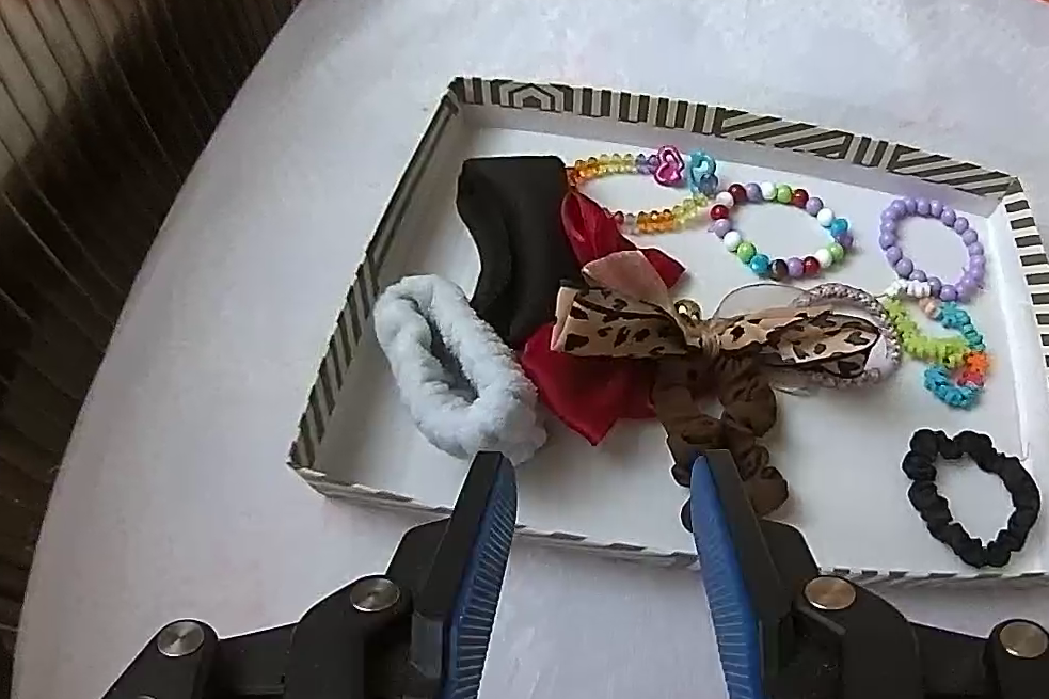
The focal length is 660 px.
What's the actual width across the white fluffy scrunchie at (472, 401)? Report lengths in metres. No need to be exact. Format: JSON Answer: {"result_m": 0.04}
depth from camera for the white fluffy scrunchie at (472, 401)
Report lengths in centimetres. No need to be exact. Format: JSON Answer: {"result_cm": 23}
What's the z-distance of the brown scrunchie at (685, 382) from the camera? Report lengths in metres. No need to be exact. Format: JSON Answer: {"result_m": 0.26}
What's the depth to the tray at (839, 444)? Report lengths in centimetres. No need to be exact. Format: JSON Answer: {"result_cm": 27}
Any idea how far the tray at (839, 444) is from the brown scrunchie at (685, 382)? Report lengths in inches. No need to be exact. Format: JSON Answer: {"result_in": 3}
